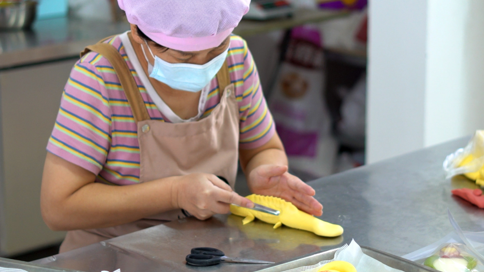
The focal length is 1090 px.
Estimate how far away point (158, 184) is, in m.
2.338
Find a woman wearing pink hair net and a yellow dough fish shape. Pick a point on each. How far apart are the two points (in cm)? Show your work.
Woman wearing pink hair net: at (164, 107), depth ≈ 241.9 cm
Yellow dough fish shape: at (286, 215), depth ≈ 228.0 cm
Gap across the image ≈ 36.0 cm
Depth gap = 241.9 − 228.0 = 13.9 cm
Straight-line distance = √(gap across the image² + depth gap²) = √(36.0² + 13.9²) = 38.6 cm
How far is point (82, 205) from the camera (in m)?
2.322
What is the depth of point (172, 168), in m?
2.433
